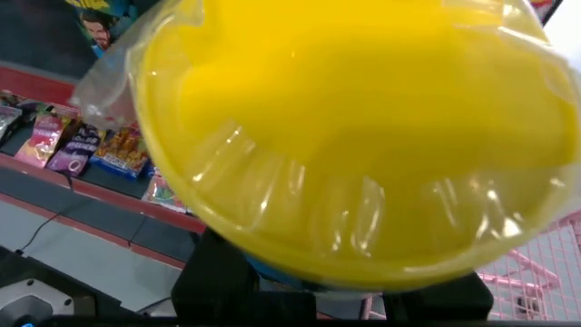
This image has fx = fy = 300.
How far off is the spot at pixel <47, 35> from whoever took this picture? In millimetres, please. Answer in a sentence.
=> Measured from the camera, the spot at pixel <47, 35> is 483 mm away.
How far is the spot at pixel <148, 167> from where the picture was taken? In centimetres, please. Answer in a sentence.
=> Measured from the camera, the spot at pixel <148, 167> is 81.8 cm away.
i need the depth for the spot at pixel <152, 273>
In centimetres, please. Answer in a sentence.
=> Looking through the camera, the spot at pixel <152, 273> is about 114.0 cm away.
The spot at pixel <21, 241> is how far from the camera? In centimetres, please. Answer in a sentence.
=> The distance from the camera to the spot at pixel <21, 241> is 123.8 cm.
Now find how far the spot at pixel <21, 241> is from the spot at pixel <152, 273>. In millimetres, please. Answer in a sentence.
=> The spot at pixel <152, 273> and the spot at pixel <21, 241> sit about 605 mm from each other.
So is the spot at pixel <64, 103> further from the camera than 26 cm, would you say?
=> yes
